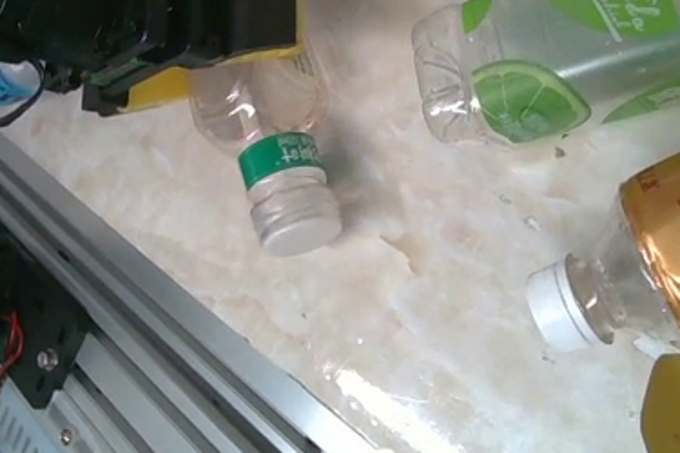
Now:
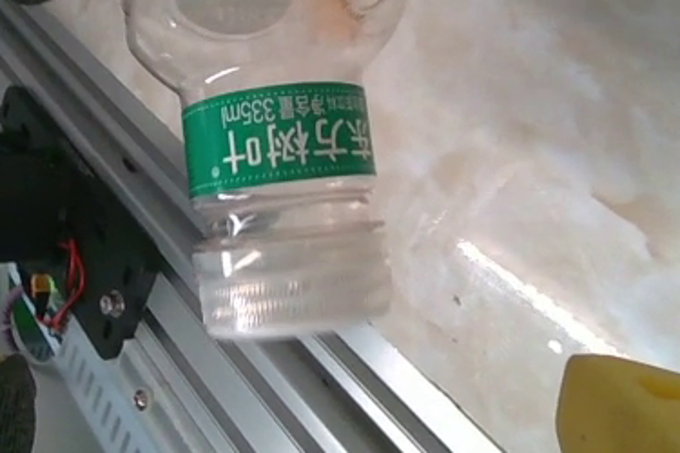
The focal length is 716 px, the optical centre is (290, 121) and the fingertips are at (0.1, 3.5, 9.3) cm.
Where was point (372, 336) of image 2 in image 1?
[251, 351]
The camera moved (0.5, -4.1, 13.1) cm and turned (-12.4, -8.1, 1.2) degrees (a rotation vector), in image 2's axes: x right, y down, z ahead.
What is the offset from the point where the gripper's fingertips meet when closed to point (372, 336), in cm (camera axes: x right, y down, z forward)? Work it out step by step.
Same point in image 1: (251, 351)
Lens distortion: small
With the camera's turn undone = (251, 351) rotated by (12.4, 8.1, -1.2) degrees = (355, 189)
Disparity in y = 189 - 336 = -147 px
Pixels from centre = 189 - 121 = 68 px
Depth = (focal length · move down - pixels from centre · move ahead) / disparity = (716 · (-4.1) - 68 · 13.1) / (-147) = (-2935.6 - 890.8) / (-147) = -3826.4 / (-147) = 26.0 cm
Right of the camera = (x - centre x) · depth / focal length = (372 - 290) · 26.0 / 716 = 3.0 cm
Down from the camera = (y - centre y) · depth / focal length = (336 - 121) · 26.0 / 716 = 7.8 cm
Offset = (right, down, depth) - fingertips = (3.0, 7.8, 26.0) - (0.1, 3.5, 9.3) = (2.9, 4.3, 16.7) cm
Would the fingertips close on that exact spot? no
